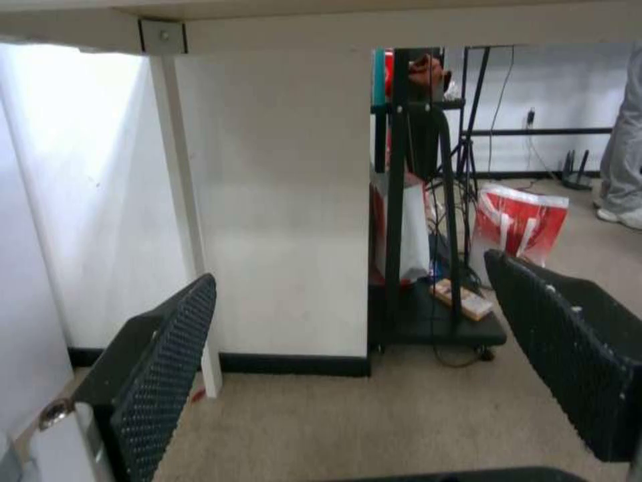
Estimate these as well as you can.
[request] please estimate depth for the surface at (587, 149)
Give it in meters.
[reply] 2.643 m
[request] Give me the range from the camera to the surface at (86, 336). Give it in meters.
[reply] 0.978 m
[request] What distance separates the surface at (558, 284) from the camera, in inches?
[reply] 3.5 in
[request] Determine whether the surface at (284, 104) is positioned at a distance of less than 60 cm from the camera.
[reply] no
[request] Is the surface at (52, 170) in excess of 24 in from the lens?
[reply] yes
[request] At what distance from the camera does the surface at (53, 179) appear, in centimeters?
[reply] 84.4 cm
